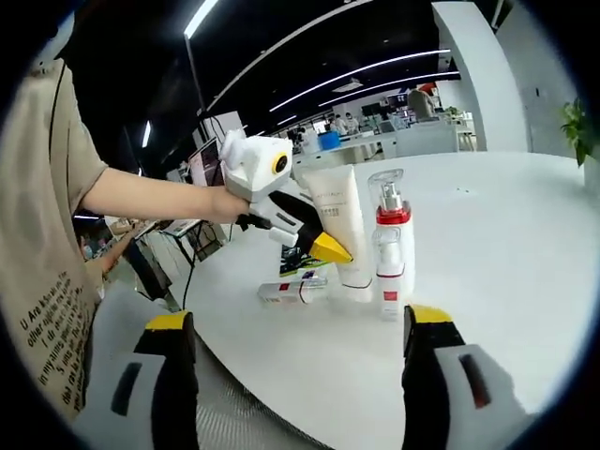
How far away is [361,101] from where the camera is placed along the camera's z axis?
4.341 m

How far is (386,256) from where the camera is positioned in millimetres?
170

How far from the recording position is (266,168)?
20.4cm

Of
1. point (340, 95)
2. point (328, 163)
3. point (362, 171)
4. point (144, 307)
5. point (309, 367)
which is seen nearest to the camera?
point (309, 367)

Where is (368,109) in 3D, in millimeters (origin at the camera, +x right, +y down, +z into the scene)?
(1799, -2946, 4202)

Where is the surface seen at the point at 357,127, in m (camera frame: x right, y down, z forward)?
(1.576, -2.596, 4.647)

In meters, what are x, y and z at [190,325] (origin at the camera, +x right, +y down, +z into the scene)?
(-0.060, 0.057, 0.088)

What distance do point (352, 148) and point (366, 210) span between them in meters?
2.807

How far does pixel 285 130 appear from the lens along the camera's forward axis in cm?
511.1

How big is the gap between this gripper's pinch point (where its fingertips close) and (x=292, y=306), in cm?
18.5

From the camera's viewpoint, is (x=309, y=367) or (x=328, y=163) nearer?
(x=309, y=367)

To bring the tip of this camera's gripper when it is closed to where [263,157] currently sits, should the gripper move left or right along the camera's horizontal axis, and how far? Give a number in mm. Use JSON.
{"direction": "left", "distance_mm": 47}

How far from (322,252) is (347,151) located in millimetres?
3000

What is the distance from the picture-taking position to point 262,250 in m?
0.515

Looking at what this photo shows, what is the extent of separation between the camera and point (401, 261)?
169 mm

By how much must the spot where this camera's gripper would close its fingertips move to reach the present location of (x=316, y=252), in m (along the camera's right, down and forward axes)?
(0.009, -0.024, 0.090)

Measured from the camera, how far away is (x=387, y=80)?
12.243ft

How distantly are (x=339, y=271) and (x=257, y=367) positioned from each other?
0.169m

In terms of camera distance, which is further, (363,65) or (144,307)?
(363,65)

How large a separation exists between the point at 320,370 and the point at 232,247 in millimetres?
507

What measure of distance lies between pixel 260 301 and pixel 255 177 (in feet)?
0.750

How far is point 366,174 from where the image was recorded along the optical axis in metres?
0.844

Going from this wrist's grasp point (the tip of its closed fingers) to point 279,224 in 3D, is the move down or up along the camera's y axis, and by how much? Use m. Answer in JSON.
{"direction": "up", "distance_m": 0.055}

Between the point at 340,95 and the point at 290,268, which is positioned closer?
the point at 290,268

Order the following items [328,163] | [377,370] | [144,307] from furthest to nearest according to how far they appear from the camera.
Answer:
[328,163]
[144,307]
[377,370]

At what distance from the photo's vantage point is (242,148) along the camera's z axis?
196 mm

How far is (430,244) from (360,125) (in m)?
5.223
